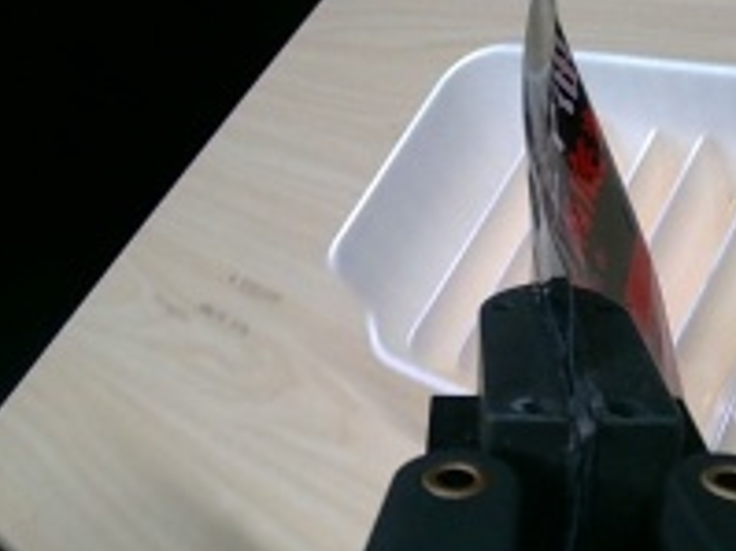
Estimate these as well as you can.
the spot at (723, 268) distance from viewpoint - 0.326 m
range delta the spot at (183, 530) minus the tray at pixel (423, 194) - 0.067 m
